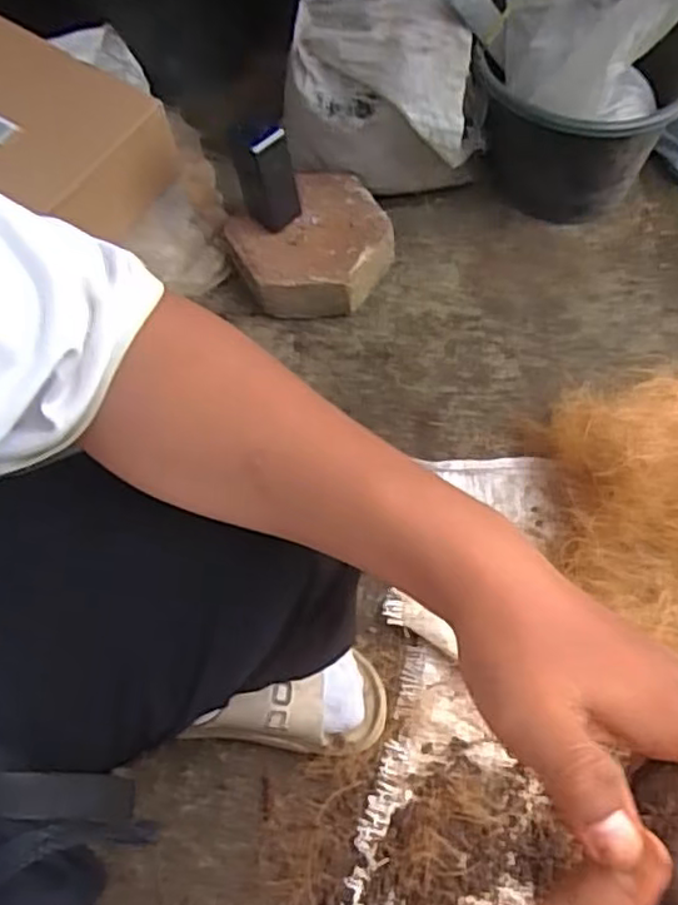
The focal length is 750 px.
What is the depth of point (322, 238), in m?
0.958
